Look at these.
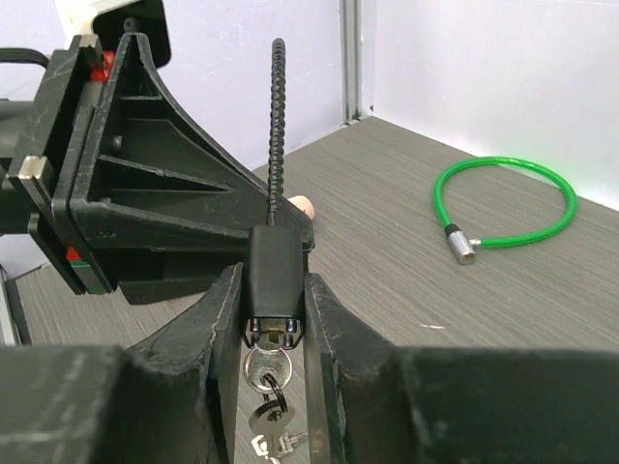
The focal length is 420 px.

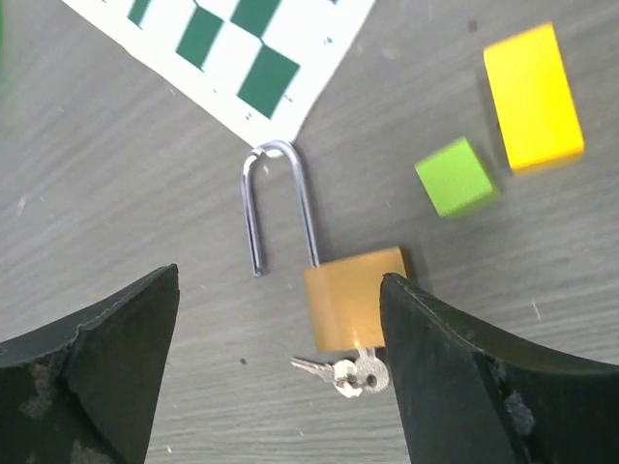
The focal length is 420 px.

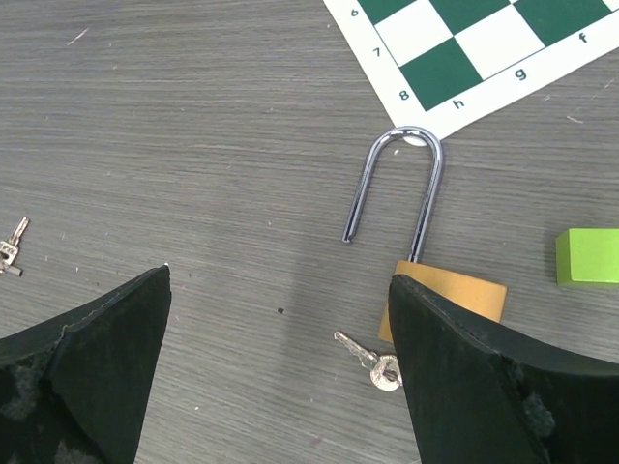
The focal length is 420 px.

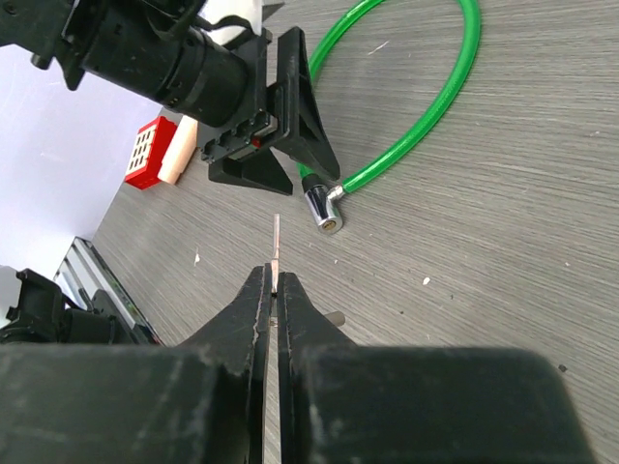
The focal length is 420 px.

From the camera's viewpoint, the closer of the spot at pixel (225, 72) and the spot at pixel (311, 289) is the spot at pixel (225, 72).
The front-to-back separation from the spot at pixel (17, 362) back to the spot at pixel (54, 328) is 40.6 cm.
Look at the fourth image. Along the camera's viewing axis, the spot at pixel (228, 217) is 46.4 cm out.
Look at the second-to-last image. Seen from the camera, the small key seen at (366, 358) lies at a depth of 23.9 cm.
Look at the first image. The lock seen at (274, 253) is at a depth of 12.6 cm.
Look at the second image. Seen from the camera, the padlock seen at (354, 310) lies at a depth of 20.9 cm.
